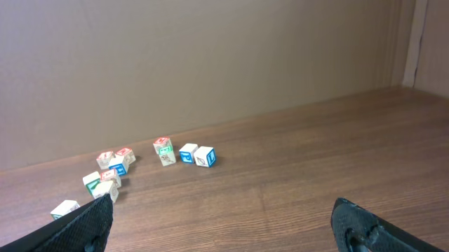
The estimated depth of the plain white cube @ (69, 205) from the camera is 385 mm.
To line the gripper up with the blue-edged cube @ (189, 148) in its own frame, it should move 72 mm to the left and 176 mm down.
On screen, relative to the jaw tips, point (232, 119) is higher.
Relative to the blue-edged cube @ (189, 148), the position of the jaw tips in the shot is lower.
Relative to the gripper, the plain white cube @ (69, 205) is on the left.
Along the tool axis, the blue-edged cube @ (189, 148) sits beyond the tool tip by 352 mm.
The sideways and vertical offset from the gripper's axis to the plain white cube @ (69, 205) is 264 mm to the left and 214 mm down.
